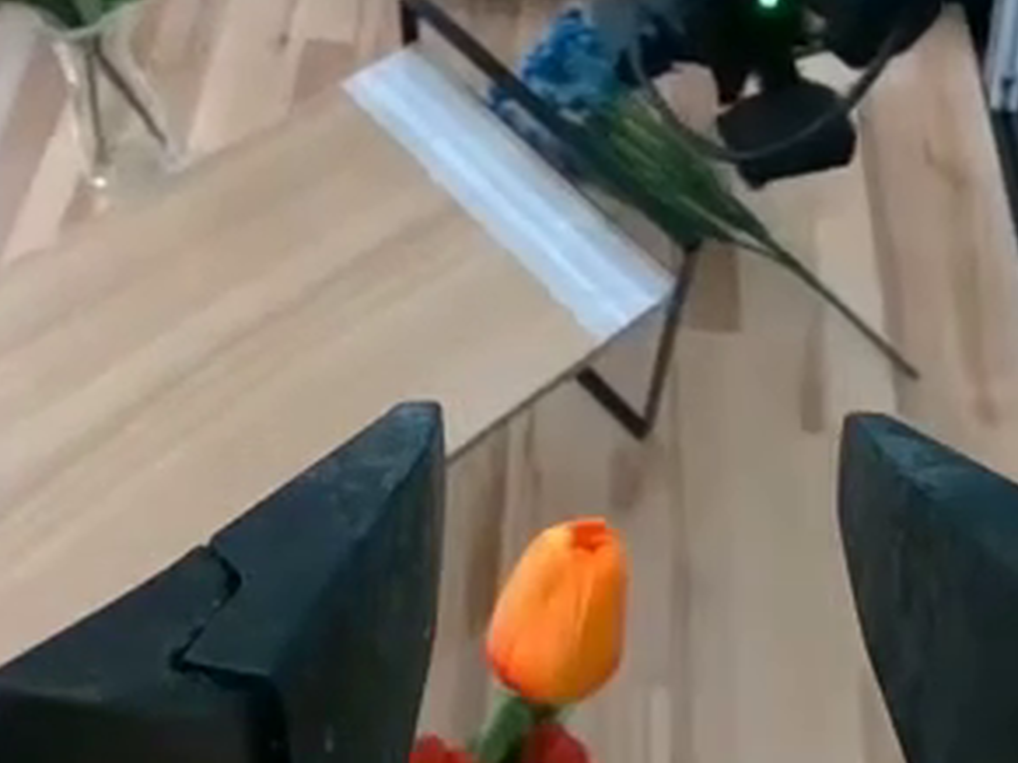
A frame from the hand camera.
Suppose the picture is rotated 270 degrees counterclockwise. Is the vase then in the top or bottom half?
top
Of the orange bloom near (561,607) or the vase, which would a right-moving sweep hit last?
the orange bloom
